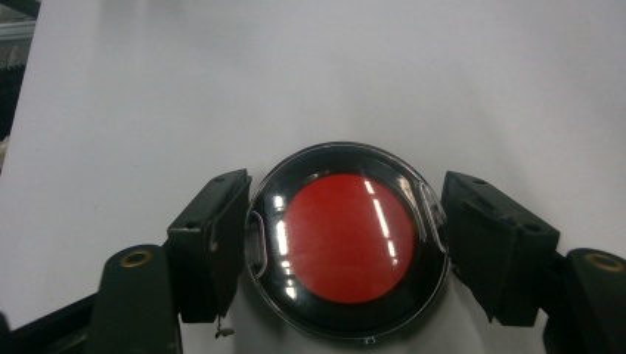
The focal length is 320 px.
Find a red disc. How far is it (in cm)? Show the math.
Location: (349, 226)
Opposite edges: (349, 174), (349, 303)
Size in the image = 303 − 174 = 129 px
True size ≈ 3.9 cm
Depth = focal length × true size ÷ size in the image = 320 × 3.9 ÷ 129 = 9.7 cm
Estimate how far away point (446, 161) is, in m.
0.116
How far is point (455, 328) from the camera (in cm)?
9.1
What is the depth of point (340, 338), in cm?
8.3
